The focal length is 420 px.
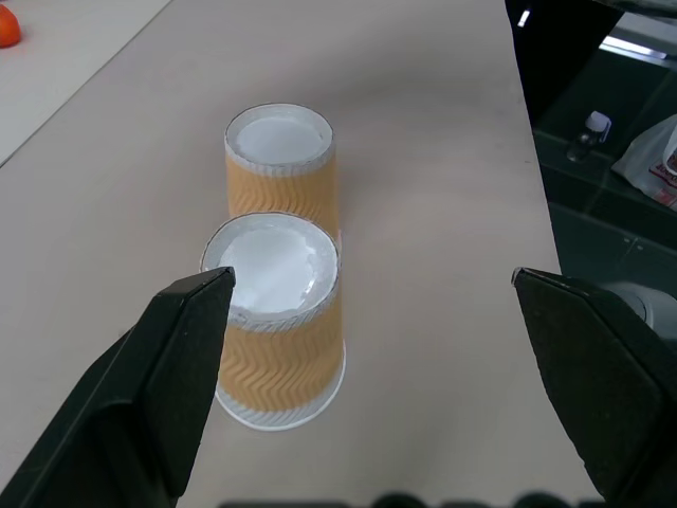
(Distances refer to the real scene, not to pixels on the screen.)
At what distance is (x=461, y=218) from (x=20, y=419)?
0.946ft

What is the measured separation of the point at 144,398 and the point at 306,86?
1.239 ft

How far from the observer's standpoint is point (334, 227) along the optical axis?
255 mm

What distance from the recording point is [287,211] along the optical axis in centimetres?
21.4

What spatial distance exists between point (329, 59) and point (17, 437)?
0.39 meters

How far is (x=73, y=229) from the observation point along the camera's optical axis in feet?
0.92

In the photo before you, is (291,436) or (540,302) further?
(291,436)

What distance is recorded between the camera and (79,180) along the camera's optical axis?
30.8 centimetres

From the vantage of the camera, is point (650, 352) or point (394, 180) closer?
point (650, 352)

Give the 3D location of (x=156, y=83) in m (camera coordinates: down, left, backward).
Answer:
(-0.164, 0.174, -0.389)

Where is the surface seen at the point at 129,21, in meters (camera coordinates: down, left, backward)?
(-0.265, 0.238, -0.463)

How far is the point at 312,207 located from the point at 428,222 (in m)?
0.11

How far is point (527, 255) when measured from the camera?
0.28 m

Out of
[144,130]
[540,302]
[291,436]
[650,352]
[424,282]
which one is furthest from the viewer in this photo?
[144,130]

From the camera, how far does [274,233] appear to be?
0.17 metres

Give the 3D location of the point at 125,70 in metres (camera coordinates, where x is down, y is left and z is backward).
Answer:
(-0.182, 0.210, -0.402)

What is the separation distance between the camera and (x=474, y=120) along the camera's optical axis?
0.37m

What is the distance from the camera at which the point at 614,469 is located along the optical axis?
6.8 cm

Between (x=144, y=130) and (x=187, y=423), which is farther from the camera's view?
(x=144, y=130)

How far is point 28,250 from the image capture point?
0.27 meters

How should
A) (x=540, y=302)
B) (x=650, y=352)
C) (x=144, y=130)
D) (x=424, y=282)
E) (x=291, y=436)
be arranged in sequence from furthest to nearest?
(x=144, y=130) → (x=424, y=282) → (x=291, y=436) → (x=540, y=302) → (x=650, y=352)
